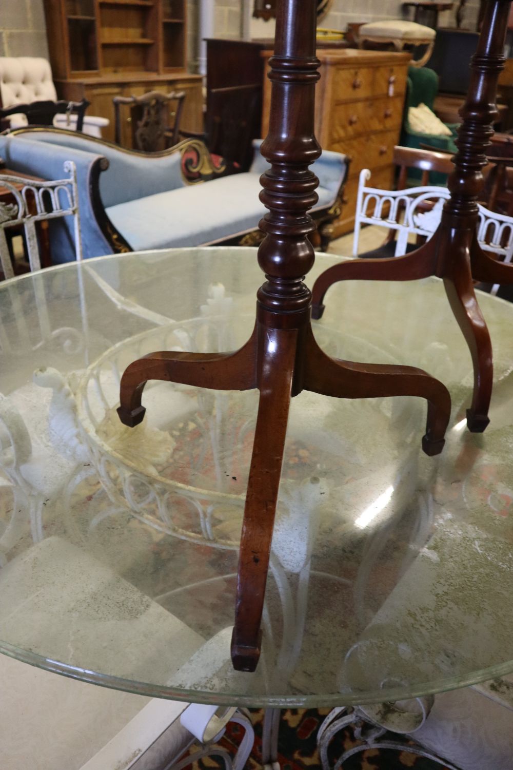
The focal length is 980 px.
**Question:** How far is the spot at pixel (122, 188) away from the blue sofa cushion @ (196, 212)? (in meters)
**Answer:** Roughly 0.38 metres.

**Question:** What's the distance to the blue sofa cushion @ (196, 212) from the camera position? (in meters)
**Answer:** 4.31 metres from the camera.

**Question:** Estimate the distance from the camera to the spot at pixel (62, 559). (in meters)
**Answer:** 1.81 metres from the camera.

**Question:** Camera-to-spot at pixel (122, 188) range? (in meters)
**Answer:** I'd say 4.42 metres.

**Question:** Depth to the spot at pixel (453, 590), please. (in meters)
**Answer:** The spot at pixel (453, 590) sits about 1.79 metres away.

**Question:** the depth at the spot at pixel (159, 446)? (in meters)
**Answer:** Looks like 2.07 metres.

